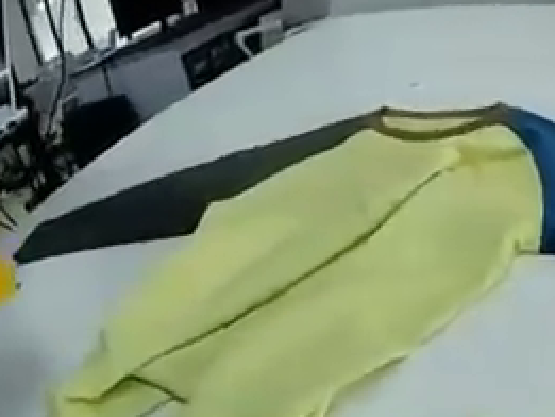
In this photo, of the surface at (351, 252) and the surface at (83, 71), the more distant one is the surface at (83, 71).
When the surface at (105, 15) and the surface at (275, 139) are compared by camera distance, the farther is the surface at (105, 15).
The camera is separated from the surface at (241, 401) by 21 centimeters.
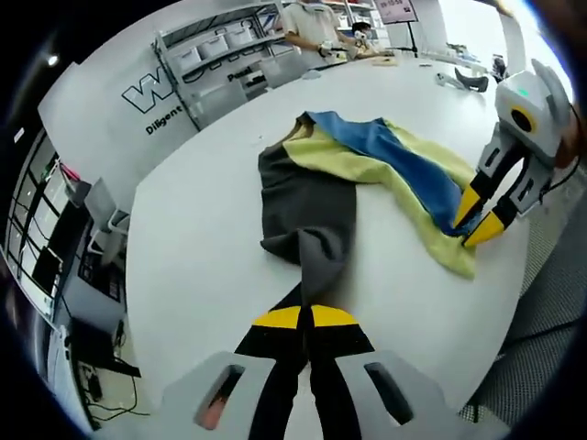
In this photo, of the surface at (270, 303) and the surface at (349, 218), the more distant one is the surface at (349, 218).
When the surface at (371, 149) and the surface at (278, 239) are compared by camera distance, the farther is the surface at (371, 149).
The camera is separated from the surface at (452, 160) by 21 centimeters.
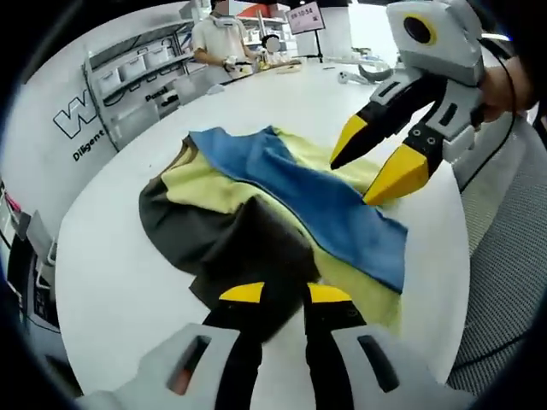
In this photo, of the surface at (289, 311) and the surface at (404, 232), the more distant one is the surface at (404, 232).
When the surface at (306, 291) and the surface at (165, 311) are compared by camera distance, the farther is the surface at (165, 311).
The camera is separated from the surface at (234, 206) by 19 centimeters.
